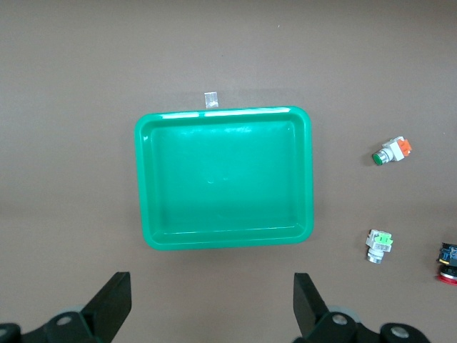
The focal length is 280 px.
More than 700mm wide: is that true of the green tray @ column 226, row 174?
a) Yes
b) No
b)
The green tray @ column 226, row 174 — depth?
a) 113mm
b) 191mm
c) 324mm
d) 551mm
d)
